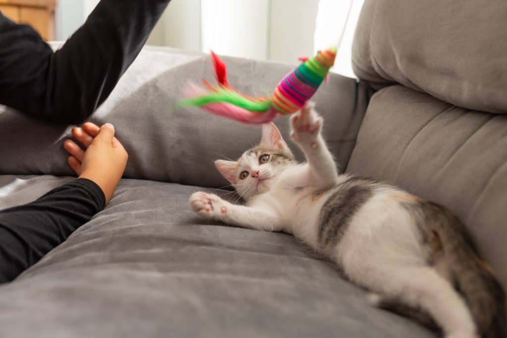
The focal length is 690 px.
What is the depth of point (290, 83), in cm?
73.1
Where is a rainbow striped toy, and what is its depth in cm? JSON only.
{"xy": [262, 106], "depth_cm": 76.1}
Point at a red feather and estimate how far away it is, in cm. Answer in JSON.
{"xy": [220, 70], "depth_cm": 80.4}
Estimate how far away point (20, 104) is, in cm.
100.0
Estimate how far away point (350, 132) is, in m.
1.069
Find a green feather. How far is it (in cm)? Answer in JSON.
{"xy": [229, 99], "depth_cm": 76.5}
